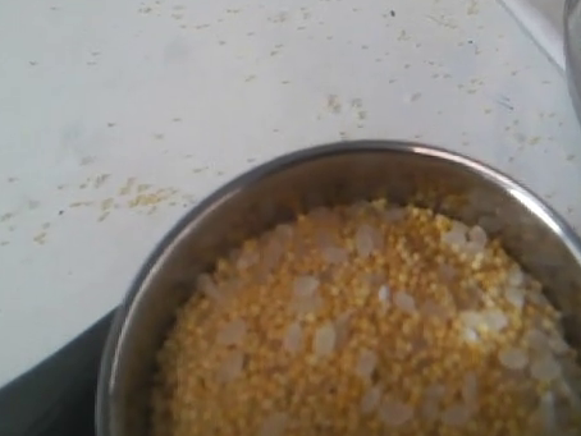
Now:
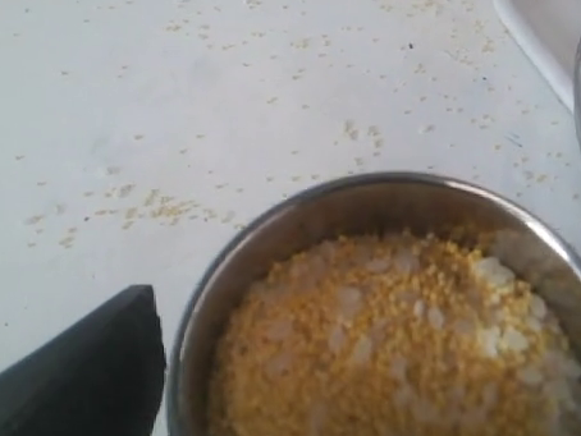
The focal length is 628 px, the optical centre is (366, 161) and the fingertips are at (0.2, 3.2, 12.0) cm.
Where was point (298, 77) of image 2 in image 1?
[277, 52]
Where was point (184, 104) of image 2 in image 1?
[159, 87]
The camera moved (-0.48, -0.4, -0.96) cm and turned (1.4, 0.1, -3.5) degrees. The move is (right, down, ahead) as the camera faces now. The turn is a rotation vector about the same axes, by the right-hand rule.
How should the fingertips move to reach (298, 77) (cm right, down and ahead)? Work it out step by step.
Match in image 1: (277, 52)
Lens distortion: small
Corrected for the turn = (277, 52) rotated by (-1.4, -0.1, 3.5) degrees = (283, 62)
Shift in x = 283 - 298 = -15 px
Pixels from centre = 283 - 366 = -83 px
Depth = (focal length · move right - pixels from centre · move ahead) / shift = (628 · (-0.48) - (-83) · (-0.96)) / (-15) = (-301.44 - 79.68) / (-15) = -381.12 / (-15) = 25.4 cm
Right of the camera = (x - centre x) · depth / focal length = (298 - 366) · 25.4 / 628 = -2.8 cm
Down from the camera = (y - centre y) · depth / focal length = (77 - 161) · 25.4 / 628 = -3.4 cm
Offset = (right, down, depth) - fingertips = (-2.8, -3.4, 25.4) - (0.2, 3.2, 12.0) = (-3.0, -6.6, 13.4) cm
Would closing now pinch that exact spot? no
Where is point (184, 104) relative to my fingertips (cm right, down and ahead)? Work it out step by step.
Match in image 1: (159, 87)
Lens distortion: small
Corrected for the turn = (159, 87) rotated by (-1.4, -0.1, 3.5) degrees = (163, 90)
Shift in x = 163 - 184 = -21 px
Pixels from centre = 163 - 366 = -203 px
Depth = (focal length · move right - pixels from centre · move ahead) / shift = (628 · (-0.48) - (-203) · (-0.96)) / (-21) = (-301.44 - 194.88) / (-21) = -496.32 / (-21) = 23.6 cm
Right of the camera = (x - centre x) · depth / focal length = (184 - 366) · 23.6 / 628 = -6.8 cm
Down from the camera = (y - centre y) · depth / focal length = (104 - 161) · 23.6 / 628 = -2.1 cm
Offset = (right, down, depth) - fingertips = (-6.8, -2.1, 23.6) - (0.2, 3.2, 12.0) = (-7.0, -5.3, 11.6) cm
Would closing now pinch that exact spot? no
